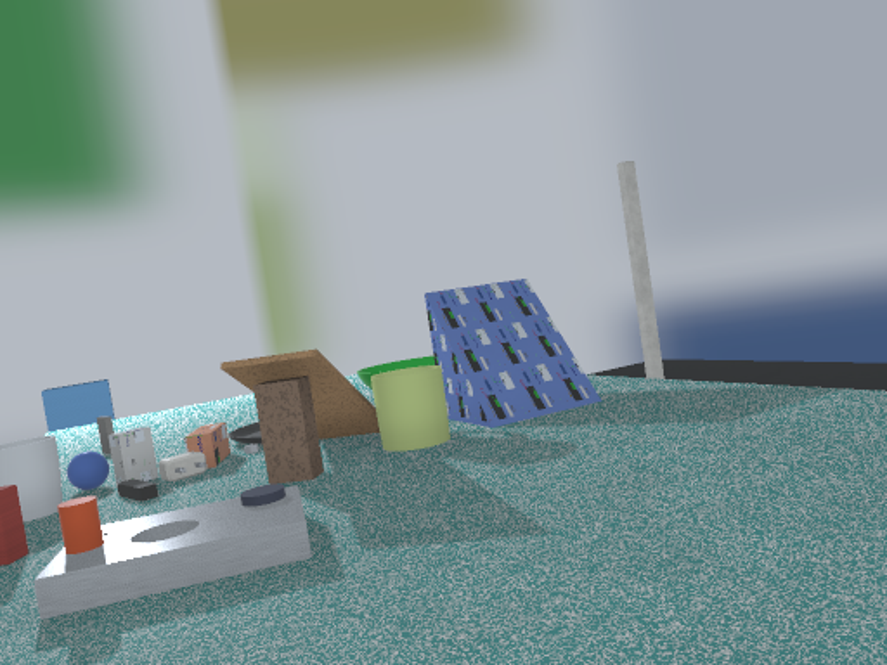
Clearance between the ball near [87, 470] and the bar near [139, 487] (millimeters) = 62
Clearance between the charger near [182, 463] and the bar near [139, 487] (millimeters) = 32
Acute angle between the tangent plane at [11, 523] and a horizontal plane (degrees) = 89
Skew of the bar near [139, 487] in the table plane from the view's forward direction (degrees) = 44
